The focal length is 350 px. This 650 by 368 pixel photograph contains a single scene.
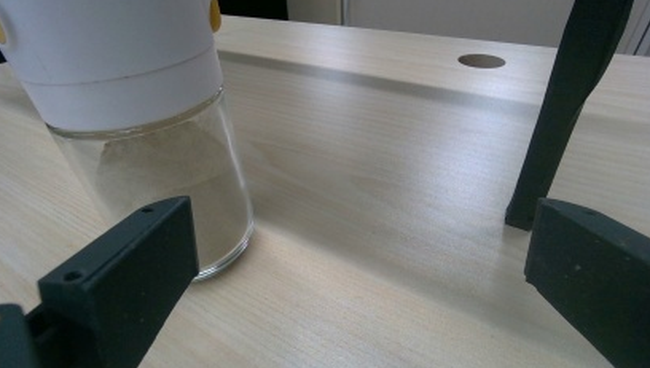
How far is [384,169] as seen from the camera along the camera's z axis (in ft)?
0.978

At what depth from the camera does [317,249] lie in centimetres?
22.9

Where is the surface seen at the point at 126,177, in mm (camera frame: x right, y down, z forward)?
(-99, -3, 173)

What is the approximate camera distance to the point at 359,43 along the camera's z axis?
0.593 meters

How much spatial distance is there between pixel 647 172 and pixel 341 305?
27.6 cm

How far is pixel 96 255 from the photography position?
0.236ft

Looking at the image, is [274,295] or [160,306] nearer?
[160,306]

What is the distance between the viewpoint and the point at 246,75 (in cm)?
48.7

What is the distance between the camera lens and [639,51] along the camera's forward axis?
1226 millimetres

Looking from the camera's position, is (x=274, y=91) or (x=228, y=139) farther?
(x=274, y=91)

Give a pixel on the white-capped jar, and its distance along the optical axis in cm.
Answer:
(144,112), 16.0 cm

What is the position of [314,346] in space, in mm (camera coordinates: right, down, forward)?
(-5, 84, 177)

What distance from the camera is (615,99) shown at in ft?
1.258

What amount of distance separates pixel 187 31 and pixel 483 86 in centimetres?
38.1

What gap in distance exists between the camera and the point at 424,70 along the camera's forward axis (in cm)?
47.9

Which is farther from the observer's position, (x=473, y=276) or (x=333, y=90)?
(x=333, y=90)

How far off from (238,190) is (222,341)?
8.5cm

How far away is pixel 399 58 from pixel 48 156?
1.518 feet
